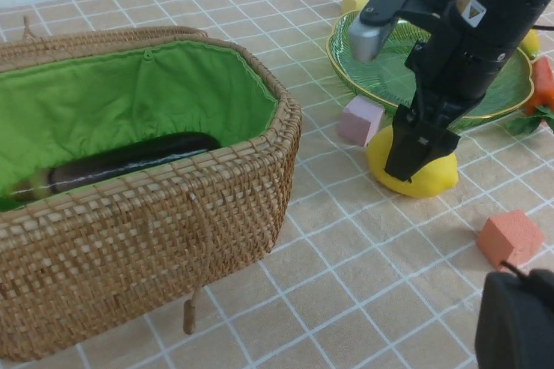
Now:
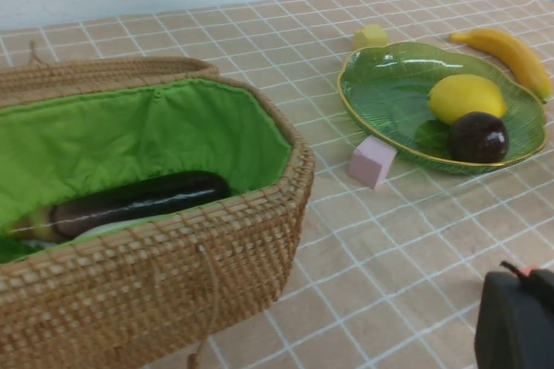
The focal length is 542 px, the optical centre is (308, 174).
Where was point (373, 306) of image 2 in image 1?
[362, 254]
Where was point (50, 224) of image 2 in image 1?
[48, 185]
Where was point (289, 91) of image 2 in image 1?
[279, 57]
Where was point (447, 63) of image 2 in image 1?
hidden
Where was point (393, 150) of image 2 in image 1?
[381, 108]
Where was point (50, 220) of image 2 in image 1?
[49, 182]
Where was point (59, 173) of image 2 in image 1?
[56, 137]
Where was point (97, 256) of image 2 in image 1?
[93, 204]
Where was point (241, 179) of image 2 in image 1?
[233, 138]
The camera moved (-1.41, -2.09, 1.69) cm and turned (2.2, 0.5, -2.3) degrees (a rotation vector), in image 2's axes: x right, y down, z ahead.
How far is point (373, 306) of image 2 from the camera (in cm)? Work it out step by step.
Match in image 1: (362, 254)
Lens distortion: small
With the camera's turn undone = (362, 254) rotated by (-2.2, -0.5, 2.3) degrees = (354, 277)
Disparity in y = 277 - 306 = -29 px
Pixels from centre = 277 - 174 = 103 px
Depth = (focal length · move down - pixels from centre · move ahead) / disparity = (542 · (-2.09) - 103 · 1.69) / (-29) = (-1132.78 - 174.07) / (-29) = -1306.85 / (-29) = 45.1 cm
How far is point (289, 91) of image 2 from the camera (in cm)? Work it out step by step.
Match in image 1: (279, 57)
Lens distortion: small
With the camera's turn undone = (279, 57) rotated by (-2.2, -0.5, 2.3) degrees = (279, 77)
Disparity in y = 77 - 91 = -14 px
Pixels from centre = 77 - 174 = -97 px
Depth = (focal length · move down - pixels from centre · move ahead) / disparity = (542 · (-2.09) - (-97) · 1.69) / (-14) = (-1132.78 - (-163.93)) / (-14) = -968.85 / (-14) = 69.2 cm
